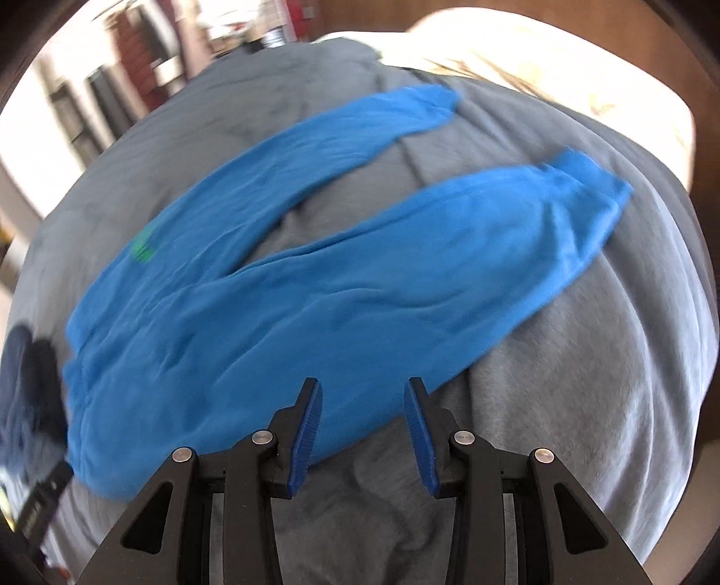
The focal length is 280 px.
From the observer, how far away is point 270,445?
0.067 m

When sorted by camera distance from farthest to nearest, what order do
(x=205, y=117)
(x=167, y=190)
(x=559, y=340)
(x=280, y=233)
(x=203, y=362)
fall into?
1. (x=205, y=117)
2. (x=167, y=190)
3. (x=280, y=233)
4. (x=203, y=362)
5. (x=559, y=340)

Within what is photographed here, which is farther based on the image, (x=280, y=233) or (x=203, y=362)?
(x=280, y=233)

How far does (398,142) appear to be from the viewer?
281mm

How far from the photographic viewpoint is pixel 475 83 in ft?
1.005

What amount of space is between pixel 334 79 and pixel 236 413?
0.587 meters

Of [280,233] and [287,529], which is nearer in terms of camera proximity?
[287,529]

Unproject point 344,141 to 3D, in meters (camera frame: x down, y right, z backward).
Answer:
(-0.201, -0.022, -0.285)

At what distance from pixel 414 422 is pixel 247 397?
0.117 m

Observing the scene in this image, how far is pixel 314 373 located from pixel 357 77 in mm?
543

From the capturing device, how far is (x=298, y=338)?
0.174m

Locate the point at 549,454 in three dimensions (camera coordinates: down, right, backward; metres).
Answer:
(0.043, 0.055, -0.061)

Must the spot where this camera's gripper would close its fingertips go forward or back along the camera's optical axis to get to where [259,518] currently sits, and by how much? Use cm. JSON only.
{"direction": "back", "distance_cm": 8.6}

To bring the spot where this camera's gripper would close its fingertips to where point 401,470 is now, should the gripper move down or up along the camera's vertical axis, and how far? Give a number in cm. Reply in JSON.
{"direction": "down", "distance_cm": 5.7}

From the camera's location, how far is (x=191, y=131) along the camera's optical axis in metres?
0.451

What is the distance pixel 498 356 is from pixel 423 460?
0.103 meters

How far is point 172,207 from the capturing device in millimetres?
273

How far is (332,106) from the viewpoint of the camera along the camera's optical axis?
0.355m

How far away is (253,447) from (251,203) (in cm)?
25.4

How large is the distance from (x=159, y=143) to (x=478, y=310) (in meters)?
0.800

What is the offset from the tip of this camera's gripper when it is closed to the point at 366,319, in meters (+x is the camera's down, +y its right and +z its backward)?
(-0.030, 0.001, -0.047)

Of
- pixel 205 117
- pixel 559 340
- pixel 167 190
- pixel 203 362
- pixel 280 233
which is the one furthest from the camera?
pixel 205 117

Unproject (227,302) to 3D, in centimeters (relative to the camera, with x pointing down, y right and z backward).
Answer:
(-0.6, -10.6, -19.8)

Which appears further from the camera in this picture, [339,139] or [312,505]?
[339,139]

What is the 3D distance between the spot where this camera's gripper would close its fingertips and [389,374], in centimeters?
3.1

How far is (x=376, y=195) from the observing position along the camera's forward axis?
0.791 ft

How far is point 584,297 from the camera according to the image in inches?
6.17
